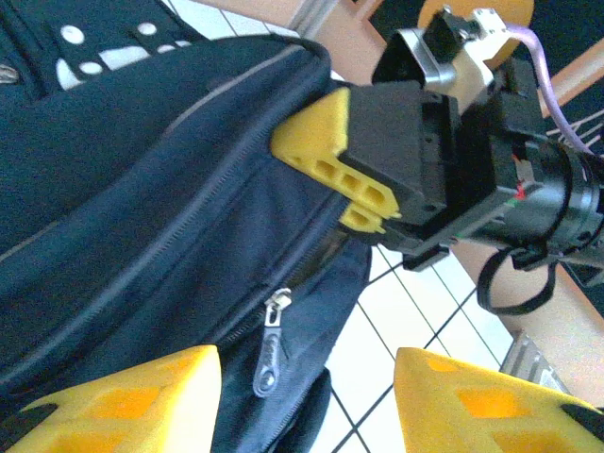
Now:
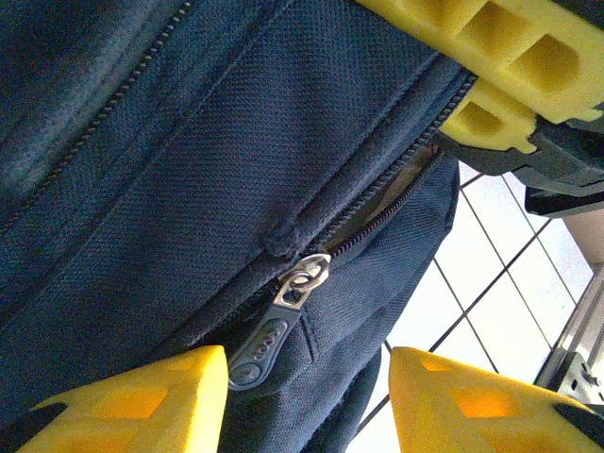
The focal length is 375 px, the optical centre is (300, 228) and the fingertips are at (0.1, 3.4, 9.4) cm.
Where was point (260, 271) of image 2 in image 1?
[253, 295]
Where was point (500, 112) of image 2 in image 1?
[366, 215]
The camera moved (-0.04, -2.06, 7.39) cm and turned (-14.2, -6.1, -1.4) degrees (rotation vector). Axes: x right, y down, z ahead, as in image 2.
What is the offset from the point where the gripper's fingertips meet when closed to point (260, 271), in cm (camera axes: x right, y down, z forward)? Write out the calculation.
Match in image 1: (253, 295)
Lens distortion: small
Corrected for the turn = (253, 295) rotated by (14.2, 6.1, 1.4) degrees = (293, 200)
Disparity in y = 200 − 271 = -71 px
Pixels from centre = 200 − 228 = -28 px
Depth = (focal length × move down − pixels from centre × move ahead) ÷ disparity = (375 × (-2.06) − (-28) × 7.39) ÷ (-71) = (-772.5 − (-206.92)) ÷ (-71) = -565.58 ÷ (-71) = 8.0 cm
Right of the camera = (x − centre x) × depth ÷ focal length = (260 − 300) × 8.0 ÷ 375 = -0.9 cm
Down from the camera = (y − centre y) × depth ÷ focal length = (271 − 228) × 8.0 ÷ 375 = 0.9 cm
Offset = (right, down, depth) − fingertips = (-0.9, 0.9, 8.0) − (0.1, 3.4, 9.4) = (-1.0, -2.5, -1.4) cm
Would the fingertips close on that exact spot? no
